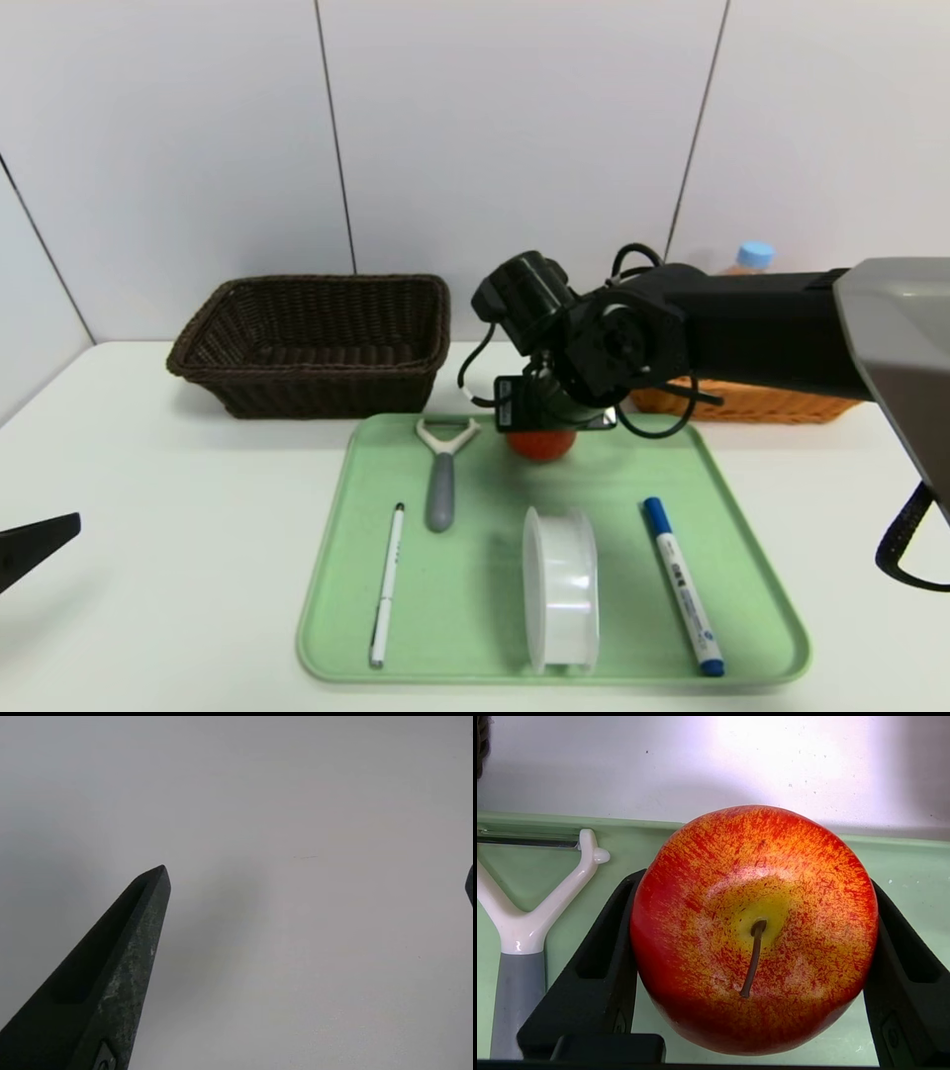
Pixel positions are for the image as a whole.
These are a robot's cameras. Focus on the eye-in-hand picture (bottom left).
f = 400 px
I need to know if pixel (204, 1046) is closer than 20in to the camera. Yes or no?
yes

Report the depth value at pixel (176, 962). Give it in inches. Roughly is fine.
10

Work out how far pixel (285, 950) is from the camera's viewpoint. Give it in inches. Roughly is fine.
10

Figure out whether pixel (232, 1018) or pixel (30, 815) is nearer the camera.
pixel (232, 1018)

Give an estimate of the distance between pixel (232, 1018) and pixel (449, 925). Give it in inches. Roughly is fine.
6

is pixel (449, 925) further away than 6.7in from cam
Yes or no?
yes

